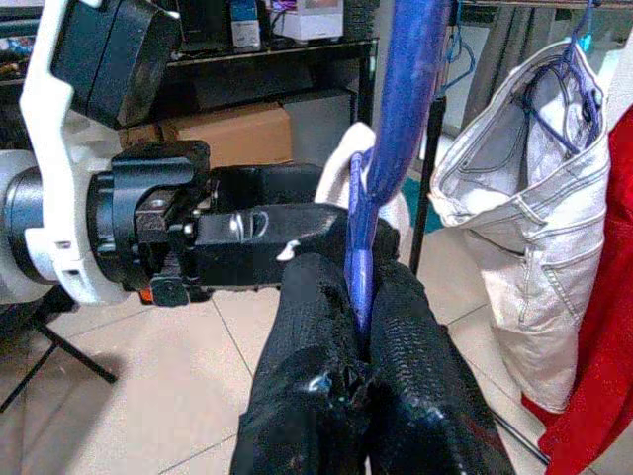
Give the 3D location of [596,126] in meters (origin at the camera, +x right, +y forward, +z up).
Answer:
(0.315, 0.450, 0.121)

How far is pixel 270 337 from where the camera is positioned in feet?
0.224

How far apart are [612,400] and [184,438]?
80.6cm

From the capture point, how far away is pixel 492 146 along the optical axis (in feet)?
2.172

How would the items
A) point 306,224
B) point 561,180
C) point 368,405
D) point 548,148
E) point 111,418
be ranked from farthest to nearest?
point 111,418 > point 548,148 > point 561,180 > point 306,224 > point 368,405

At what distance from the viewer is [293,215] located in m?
0.118

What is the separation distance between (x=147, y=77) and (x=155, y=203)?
4.3 cm

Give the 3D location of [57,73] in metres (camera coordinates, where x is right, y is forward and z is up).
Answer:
(-0.075, 0.116, 0.046)

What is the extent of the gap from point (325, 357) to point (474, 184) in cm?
70.5

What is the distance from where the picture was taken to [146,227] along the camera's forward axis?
0.125 metres

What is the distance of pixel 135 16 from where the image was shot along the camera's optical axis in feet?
0.380

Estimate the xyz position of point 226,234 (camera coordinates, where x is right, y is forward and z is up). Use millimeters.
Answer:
(-27, 123, 0)

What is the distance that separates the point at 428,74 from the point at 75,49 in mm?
107

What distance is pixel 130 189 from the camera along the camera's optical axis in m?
0.129

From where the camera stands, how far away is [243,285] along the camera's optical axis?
0.427ft

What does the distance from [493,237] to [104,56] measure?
0.573 metres

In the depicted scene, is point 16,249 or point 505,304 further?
point 505,304

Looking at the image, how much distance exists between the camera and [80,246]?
125 mm

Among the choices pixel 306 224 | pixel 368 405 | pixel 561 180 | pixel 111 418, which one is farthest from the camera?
pixel 111 418

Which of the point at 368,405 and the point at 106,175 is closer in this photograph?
the point at 368,405

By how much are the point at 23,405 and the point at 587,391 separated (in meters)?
1.213

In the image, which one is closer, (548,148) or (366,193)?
(366,193)

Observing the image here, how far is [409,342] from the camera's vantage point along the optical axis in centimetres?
6.4
